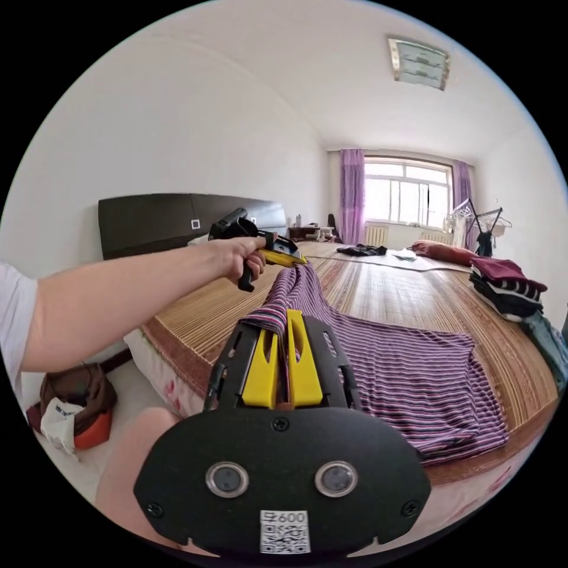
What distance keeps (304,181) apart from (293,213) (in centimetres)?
118.6

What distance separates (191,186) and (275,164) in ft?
6.811

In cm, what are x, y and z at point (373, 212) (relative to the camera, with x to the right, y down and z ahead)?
(331.4, -289.1, 537.4)

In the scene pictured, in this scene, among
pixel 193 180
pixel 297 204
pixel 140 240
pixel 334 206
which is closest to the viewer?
pixel 140 240

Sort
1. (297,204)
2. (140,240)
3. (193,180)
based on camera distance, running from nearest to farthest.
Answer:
(140,240)
(193,180)
(297,204)

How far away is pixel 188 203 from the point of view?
164.1cm

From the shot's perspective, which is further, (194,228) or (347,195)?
(347,195)

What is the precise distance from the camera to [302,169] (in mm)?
3895

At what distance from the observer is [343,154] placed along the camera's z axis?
15.918 ft

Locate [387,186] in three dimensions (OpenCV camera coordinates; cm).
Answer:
(380.4, -382.0, 481.2)

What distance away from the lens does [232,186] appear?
2273 millimetres

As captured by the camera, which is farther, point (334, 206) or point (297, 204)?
point (334, 206)

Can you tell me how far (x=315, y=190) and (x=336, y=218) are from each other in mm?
1615

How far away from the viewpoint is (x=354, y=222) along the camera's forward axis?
5.561 m

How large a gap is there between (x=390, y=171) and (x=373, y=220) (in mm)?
2095

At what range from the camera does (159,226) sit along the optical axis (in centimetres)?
138.1

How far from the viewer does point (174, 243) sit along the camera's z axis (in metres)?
1.547

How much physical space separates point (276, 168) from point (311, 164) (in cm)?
205.3

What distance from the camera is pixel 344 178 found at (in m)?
5.203

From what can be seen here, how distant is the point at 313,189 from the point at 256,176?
8.583 feet

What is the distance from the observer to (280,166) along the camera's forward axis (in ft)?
10.272

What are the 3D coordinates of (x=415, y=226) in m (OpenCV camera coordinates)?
(4.674, -2.273, 4.634)
